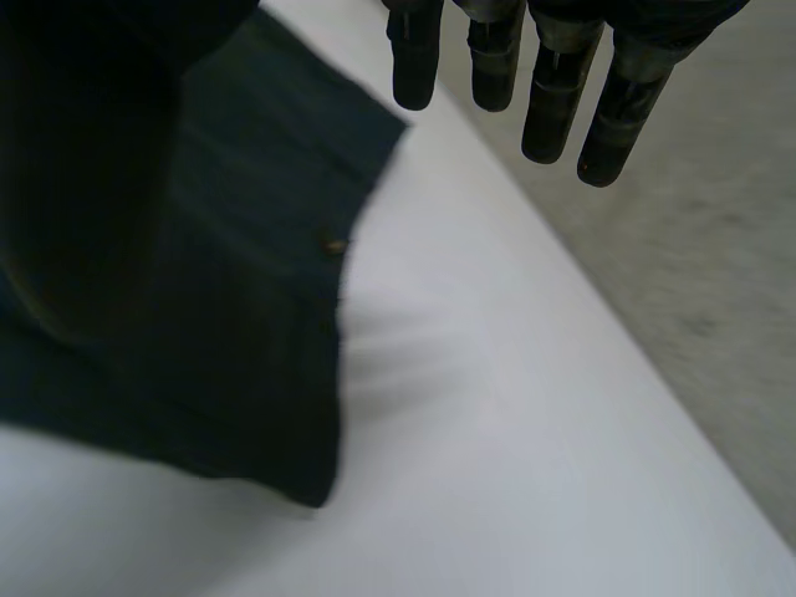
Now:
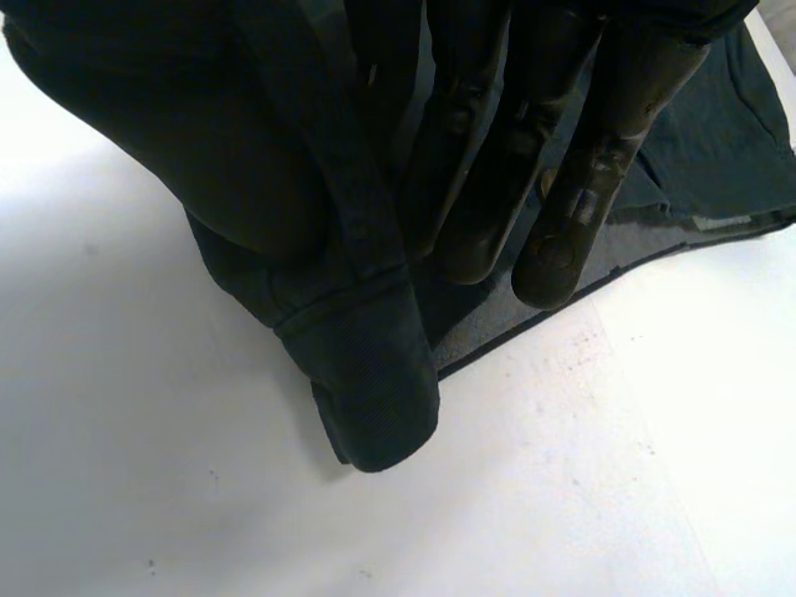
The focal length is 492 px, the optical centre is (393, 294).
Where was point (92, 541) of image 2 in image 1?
out of view
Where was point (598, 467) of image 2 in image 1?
out of view
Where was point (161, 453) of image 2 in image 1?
out of view
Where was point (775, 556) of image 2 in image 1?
out of view
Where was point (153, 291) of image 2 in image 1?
out of view
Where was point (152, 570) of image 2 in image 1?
out of view
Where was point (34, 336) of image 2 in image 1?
out of view
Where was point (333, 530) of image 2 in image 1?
out of view
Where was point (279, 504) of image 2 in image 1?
out of view
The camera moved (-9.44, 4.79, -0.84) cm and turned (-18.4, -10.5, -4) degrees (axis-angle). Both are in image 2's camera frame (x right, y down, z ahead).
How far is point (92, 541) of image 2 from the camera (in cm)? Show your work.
In image 1: out of view, so can't triangulate
Depth by eye ≈ 10.1 cm
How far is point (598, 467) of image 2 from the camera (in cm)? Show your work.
In image 1: out of view, so can't triangulate
Depth by eye ≈ 18.1 cm
